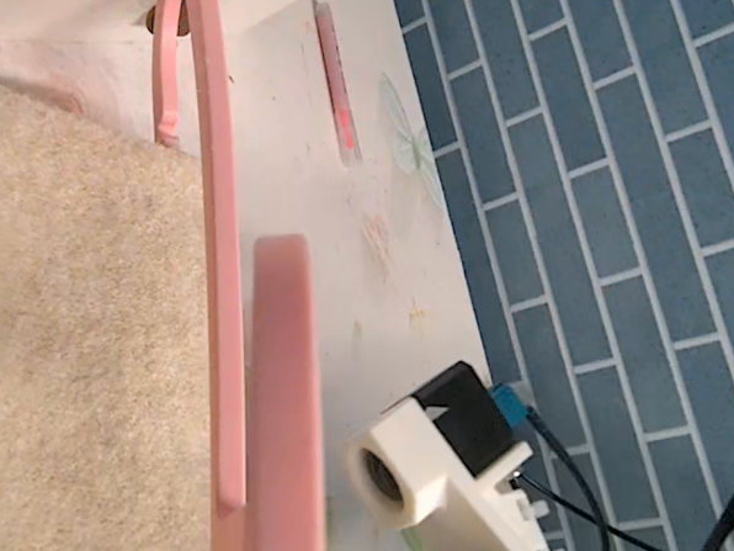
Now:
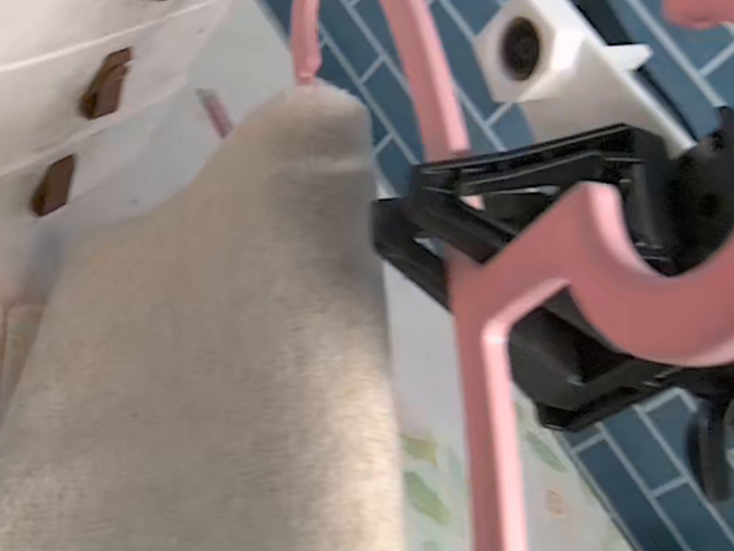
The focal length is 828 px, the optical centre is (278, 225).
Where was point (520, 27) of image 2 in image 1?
moved
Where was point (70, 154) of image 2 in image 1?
out of view
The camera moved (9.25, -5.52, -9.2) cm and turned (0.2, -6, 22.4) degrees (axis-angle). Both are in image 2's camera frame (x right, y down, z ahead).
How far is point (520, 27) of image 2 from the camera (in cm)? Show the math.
Match in image 1: it moved, so can't triangulate
Depth by eye ≈ 30.1 cm
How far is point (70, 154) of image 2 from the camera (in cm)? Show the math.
Match in image 1: out of view, so can't triangulate
Depth by eye ≈ 46.8 cm
